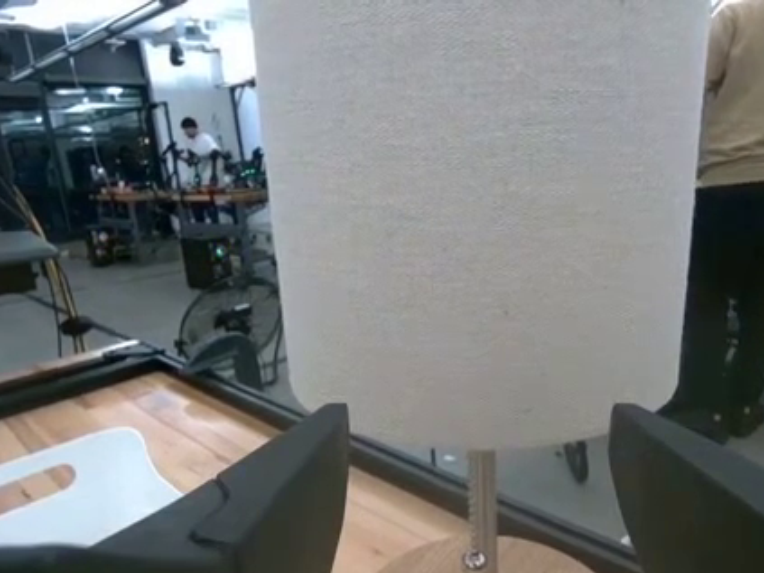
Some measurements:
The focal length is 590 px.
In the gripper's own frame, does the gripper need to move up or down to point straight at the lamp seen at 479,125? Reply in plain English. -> To aim directly at the lamp seen at 479,125, the end effector must shift, in its own frame, up.
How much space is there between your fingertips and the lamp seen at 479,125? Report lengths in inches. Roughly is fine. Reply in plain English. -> The lamp seen at 479,125 is located 4 in from the end effector's fingertips.
